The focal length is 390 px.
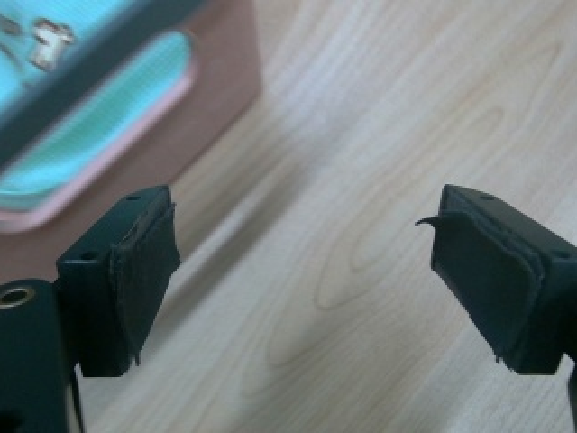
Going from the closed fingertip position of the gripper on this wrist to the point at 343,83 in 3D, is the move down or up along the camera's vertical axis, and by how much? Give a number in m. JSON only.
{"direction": "up", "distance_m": 0.069}

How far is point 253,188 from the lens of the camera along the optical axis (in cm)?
18.2

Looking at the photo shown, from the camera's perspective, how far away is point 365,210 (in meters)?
0.17

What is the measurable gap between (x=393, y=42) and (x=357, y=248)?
0.369ft

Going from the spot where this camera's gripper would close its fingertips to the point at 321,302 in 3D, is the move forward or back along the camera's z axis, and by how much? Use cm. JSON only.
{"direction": "forward", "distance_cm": 5.0}

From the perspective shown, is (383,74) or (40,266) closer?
(40,266)

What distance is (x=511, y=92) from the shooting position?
18.8 cm

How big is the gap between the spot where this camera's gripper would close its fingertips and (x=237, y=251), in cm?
6.9

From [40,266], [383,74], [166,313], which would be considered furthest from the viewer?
[383,74]

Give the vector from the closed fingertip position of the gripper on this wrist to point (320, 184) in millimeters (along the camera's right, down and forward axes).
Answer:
(8, -16, 68)

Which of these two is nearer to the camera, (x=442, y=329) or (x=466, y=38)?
(x=442, y=329)

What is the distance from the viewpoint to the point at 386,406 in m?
0.15

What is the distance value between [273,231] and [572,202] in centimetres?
12.8

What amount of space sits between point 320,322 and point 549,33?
7.15 inches

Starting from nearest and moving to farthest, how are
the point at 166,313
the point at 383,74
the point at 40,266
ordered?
the point at 40,266
the point at 166,313
the point at 383,74

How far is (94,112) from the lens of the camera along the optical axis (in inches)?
6.75

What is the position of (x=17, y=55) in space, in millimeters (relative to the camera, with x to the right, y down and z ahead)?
(-135, -80, 189)

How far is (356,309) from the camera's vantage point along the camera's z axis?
16.0 cm

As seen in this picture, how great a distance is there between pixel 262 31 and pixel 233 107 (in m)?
0.06

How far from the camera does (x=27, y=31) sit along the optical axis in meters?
0.18

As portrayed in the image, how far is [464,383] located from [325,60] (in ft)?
0.53

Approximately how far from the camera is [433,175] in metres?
0.18

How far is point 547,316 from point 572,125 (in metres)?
0.15

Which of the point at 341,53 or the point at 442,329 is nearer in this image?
the point at 442,329

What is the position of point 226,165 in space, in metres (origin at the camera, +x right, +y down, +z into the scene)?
(-0.030, -0.025, 0.188)

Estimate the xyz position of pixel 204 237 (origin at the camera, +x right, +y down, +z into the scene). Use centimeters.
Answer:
(-3.8, 0.9, 17.6)

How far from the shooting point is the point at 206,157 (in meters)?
0.19
